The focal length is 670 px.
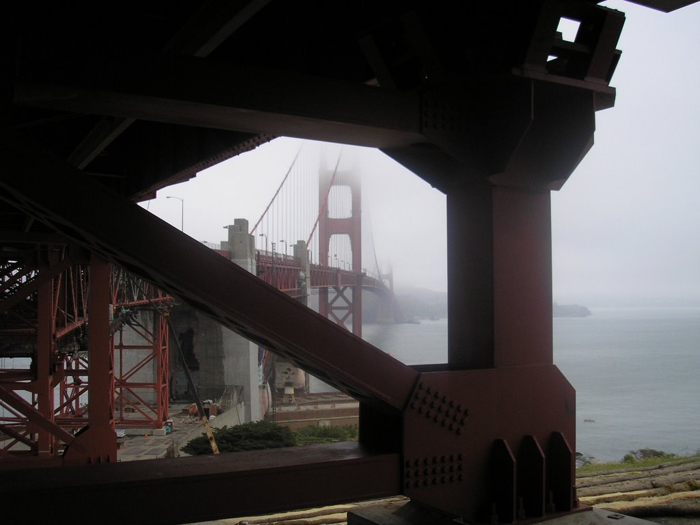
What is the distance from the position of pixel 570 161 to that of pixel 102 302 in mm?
5913

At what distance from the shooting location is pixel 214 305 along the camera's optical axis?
8.10 ft

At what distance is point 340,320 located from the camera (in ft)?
150

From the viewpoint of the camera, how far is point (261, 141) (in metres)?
4.77

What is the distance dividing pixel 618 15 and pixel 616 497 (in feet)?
14.2

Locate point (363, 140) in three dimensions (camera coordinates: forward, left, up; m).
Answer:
(3.15, -0.06, 0.57)

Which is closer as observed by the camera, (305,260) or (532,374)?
(532,374)

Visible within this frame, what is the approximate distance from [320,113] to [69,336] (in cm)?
1515

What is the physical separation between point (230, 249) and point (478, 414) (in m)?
27.5

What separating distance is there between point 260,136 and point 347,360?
2.47 meters

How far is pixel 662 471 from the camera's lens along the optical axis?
852 cm

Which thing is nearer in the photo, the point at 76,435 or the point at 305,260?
the point at 76,435

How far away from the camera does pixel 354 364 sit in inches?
106

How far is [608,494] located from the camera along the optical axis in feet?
20.0

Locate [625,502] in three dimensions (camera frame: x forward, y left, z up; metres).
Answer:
(5.19, -2.14, -1.86)

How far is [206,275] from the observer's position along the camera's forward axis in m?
2.46

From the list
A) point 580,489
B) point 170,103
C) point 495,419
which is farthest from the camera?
point 580,489

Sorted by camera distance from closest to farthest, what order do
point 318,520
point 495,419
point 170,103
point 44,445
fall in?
1. point 170,103
2. point 495,419
3. point 318,520
4. point 44,445

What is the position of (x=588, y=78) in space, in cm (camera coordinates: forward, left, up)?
(311, -111, 85)

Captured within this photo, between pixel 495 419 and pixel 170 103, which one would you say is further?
pixel 495 419

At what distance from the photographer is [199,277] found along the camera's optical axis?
2.44 meters

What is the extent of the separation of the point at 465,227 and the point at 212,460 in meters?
1.55

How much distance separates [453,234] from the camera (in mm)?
3285
